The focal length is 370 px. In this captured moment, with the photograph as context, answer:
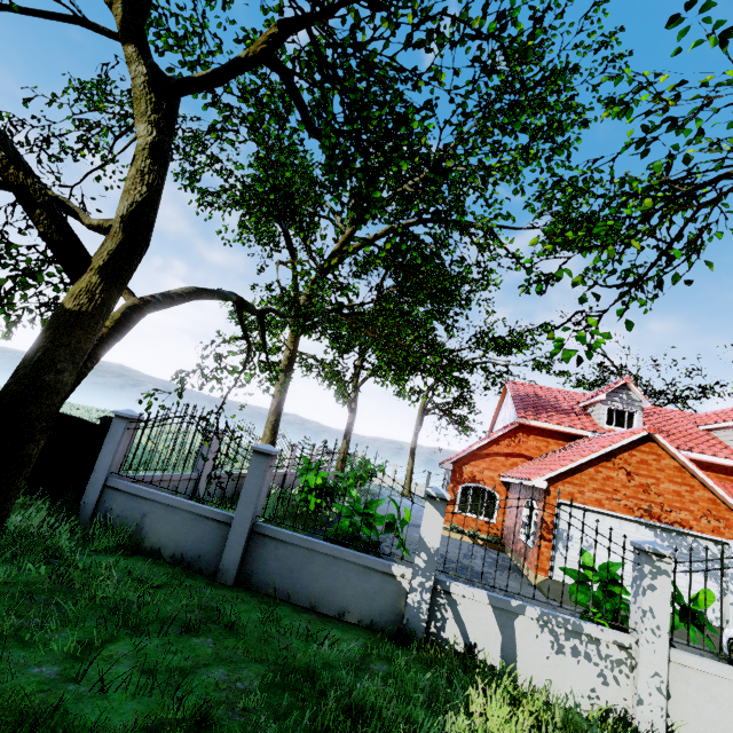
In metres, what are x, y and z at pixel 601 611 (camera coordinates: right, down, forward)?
(3.91, 4.06, 6.08)

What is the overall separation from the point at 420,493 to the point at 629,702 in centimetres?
3002

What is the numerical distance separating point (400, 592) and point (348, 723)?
9.13 ft

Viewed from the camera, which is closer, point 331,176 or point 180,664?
point 331,176

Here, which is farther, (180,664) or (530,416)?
(530,416)

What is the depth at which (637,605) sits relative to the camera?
17.9ft

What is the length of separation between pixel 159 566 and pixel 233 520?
4.56 ft

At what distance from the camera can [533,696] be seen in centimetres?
502

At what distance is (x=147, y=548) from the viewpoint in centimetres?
693

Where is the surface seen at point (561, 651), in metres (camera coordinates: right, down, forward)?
(2.91, 4.24, 5.46)

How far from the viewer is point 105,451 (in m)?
7.55

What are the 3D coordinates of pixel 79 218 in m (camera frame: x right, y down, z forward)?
(-1.89, -0.98, 2.41)

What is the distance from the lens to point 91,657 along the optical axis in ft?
12.3

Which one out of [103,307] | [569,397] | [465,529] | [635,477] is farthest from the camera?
[569,397]

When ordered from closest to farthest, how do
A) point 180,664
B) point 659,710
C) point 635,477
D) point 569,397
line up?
point 180,664 → point 659,710 → point 635,477 → point 569,397

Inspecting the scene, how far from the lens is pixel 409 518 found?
6.33 meters

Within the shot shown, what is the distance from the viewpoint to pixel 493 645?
562 centimetres

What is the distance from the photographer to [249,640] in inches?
171

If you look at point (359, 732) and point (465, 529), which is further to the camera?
point (465, 529)

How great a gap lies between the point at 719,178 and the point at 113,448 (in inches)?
430

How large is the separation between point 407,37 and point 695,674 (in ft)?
27.8

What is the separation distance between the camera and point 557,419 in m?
18.7

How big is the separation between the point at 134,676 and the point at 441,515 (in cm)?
436
